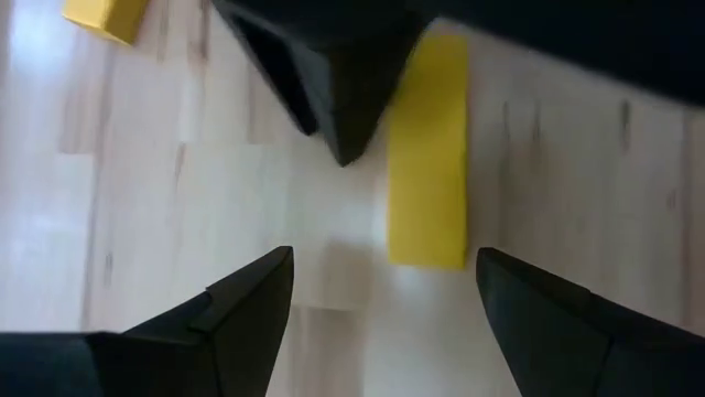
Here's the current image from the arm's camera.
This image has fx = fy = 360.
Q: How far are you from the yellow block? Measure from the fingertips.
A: 1.6 inches.
